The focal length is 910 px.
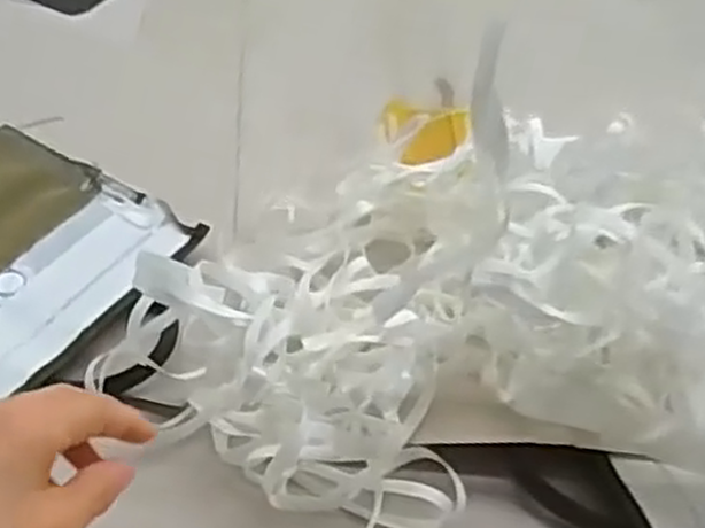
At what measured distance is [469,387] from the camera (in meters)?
0.528

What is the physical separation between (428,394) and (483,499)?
0.064m

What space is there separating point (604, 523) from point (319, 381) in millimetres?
160

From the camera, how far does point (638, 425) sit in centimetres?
47.6

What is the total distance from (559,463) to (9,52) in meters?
0.564

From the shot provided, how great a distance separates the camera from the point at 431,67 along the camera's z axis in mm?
824

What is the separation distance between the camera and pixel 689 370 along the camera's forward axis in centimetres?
46.9

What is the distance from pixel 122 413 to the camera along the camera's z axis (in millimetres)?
385

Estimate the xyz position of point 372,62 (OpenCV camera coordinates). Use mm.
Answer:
(12, -171, 823)

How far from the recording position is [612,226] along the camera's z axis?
48.2 centimetres

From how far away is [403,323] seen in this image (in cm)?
49.6

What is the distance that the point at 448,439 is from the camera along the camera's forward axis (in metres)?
0.521

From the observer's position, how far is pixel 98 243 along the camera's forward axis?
1.948 ft

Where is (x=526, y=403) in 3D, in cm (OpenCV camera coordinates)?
(9.0, 7.7, 51.3)

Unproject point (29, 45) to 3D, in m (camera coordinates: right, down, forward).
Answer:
(-0.284, -0.194, 0.780)
